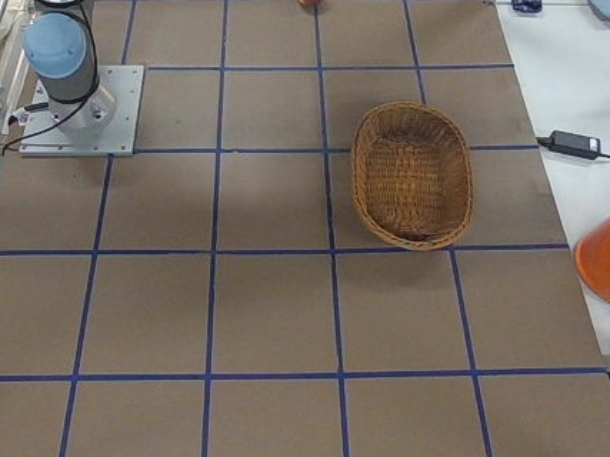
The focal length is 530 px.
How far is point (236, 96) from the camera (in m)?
1.258
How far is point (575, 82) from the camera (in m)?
1.369
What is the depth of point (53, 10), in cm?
107.5
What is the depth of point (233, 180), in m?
1.143
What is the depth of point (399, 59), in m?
1.305
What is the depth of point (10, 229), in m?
1.087
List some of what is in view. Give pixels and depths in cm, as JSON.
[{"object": "woven wicker basket", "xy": [413, 176], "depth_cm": 112.4}, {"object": "black power adapter", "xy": [557, 140], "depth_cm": 126.4}]
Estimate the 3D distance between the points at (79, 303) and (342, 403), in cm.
52.3
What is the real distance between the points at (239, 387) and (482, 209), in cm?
61.0
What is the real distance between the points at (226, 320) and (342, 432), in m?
0.280
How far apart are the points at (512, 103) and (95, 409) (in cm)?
109.8
